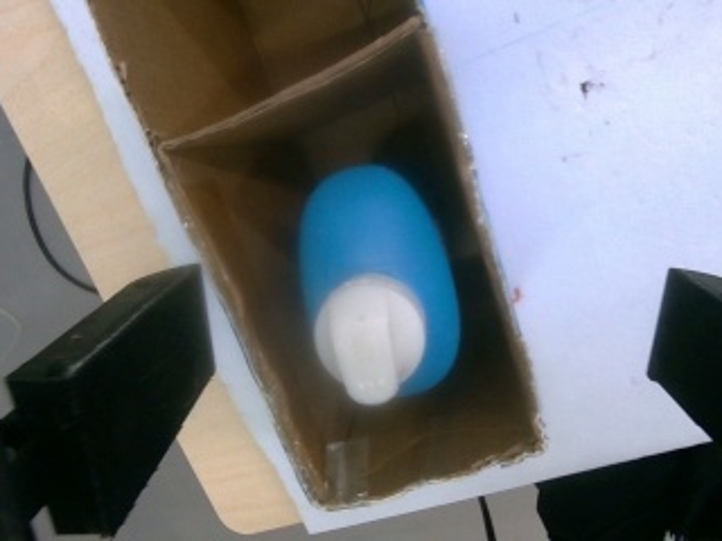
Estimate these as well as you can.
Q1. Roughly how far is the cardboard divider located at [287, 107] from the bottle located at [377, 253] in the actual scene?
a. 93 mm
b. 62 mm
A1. b.

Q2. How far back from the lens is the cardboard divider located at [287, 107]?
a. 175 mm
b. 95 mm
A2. a.

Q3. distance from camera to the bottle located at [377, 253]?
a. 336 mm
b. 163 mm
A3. b.

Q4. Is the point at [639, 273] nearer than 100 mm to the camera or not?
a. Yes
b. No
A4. b.

